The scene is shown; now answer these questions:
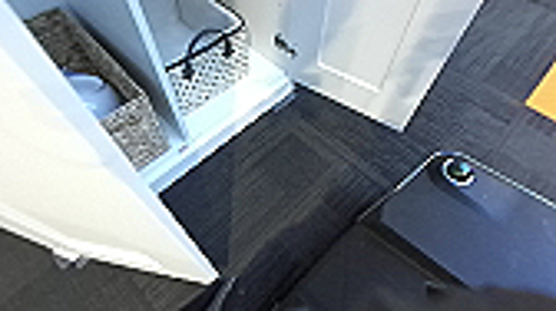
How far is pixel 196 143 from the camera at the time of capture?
0.835 metres

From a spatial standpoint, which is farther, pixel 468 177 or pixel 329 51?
pixel 329 51

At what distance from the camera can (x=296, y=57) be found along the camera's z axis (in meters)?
0.895

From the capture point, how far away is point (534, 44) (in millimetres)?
1182

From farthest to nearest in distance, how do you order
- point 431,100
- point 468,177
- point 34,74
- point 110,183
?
point 431,100 → point 468,177 → point 110,183 → point 34,74

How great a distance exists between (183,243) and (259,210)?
441 millimetres

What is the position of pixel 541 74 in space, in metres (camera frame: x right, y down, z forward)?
(0.993, -0.333, 1.095)

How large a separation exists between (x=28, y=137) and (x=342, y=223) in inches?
28.13

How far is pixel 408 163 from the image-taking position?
2.950 ft

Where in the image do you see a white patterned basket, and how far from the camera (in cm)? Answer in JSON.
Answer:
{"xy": [210, 64], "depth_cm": 81.1}

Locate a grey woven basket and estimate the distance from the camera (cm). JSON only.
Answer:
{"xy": [120, 114], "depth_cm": 61.3}

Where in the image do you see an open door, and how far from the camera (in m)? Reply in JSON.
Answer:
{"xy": [372, 47], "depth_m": 0.697}

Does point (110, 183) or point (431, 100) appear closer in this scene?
point (110, 183)

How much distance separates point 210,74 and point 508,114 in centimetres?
98.9

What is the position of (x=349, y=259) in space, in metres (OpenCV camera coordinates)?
(0.133, 0.171, 0.528)

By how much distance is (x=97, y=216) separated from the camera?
1.115 ft

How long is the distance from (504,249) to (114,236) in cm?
59.9

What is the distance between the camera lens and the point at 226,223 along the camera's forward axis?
0.785m

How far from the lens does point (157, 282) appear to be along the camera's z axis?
70.3 centimetres

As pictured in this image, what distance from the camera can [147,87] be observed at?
742 millimetres
